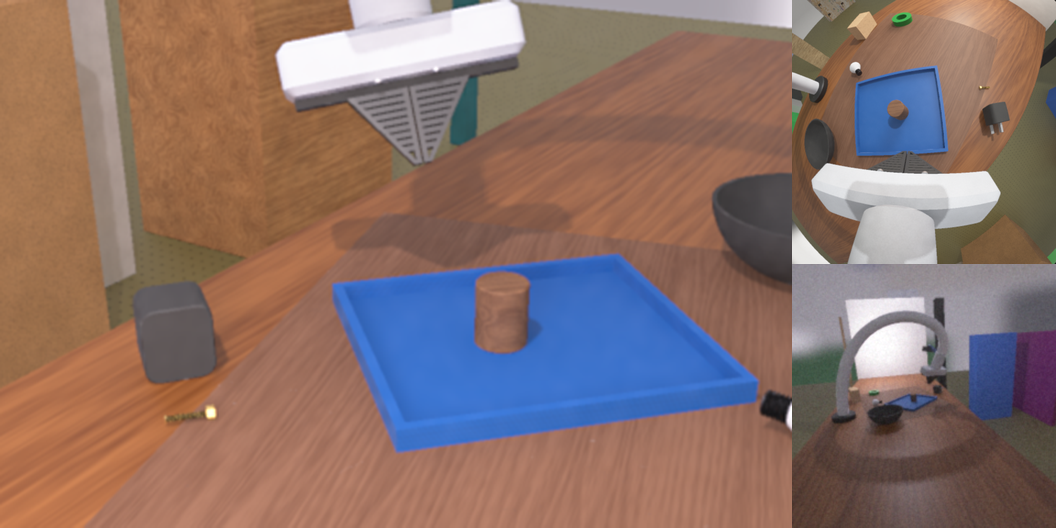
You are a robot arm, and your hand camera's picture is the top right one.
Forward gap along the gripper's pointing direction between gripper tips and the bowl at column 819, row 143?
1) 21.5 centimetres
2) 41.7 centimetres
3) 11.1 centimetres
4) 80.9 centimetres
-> 3
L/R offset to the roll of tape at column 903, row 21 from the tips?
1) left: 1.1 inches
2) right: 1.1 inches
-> 1
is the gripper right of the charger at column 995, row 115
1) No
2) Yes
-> 1
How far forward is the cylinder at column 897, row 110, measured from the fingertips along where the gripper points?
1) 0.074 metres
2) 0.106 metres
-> 1
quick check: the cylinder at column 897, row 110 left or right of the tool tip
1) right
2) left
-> 2
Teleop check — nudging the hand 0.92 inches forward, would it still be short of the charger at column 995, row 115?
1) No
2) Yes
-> 2
